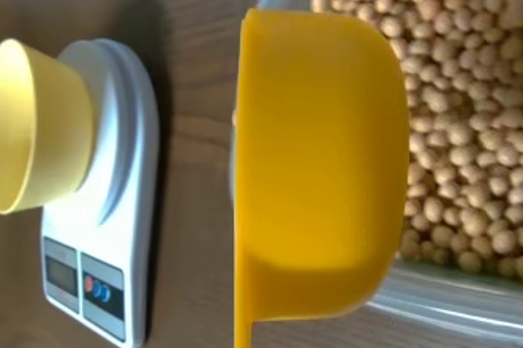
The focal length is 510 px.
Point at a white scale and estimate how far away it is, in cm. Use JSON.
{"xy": [98, 222], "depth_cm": 37.2}
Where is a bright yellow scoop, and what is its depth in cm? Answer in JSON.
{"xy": [323, 119], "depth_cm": 8.4}
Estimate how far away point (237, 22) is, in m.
0.30
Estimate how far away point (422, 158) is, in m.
0.17
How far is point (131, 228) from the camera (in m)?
0.35
